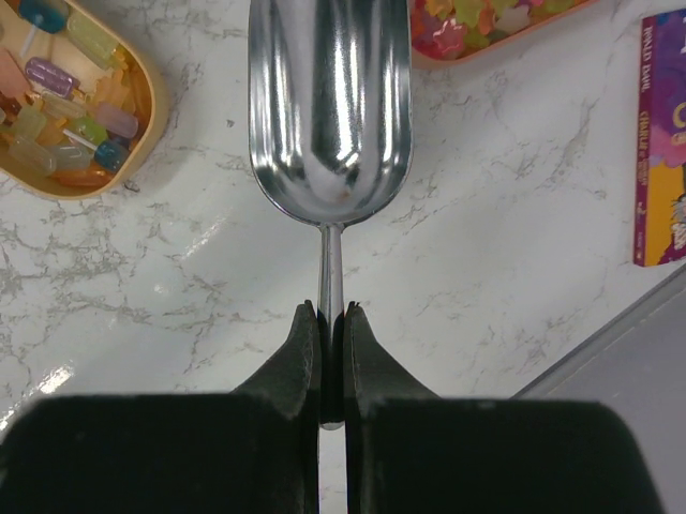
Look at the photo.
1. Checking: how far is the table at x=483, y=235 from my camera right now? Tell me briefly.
Estimated at 34.0cm.
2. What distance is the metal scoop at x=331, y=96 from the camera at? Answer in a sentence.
It's 13.0cm away.
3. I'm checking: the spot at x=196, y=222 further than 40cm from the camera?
Nope
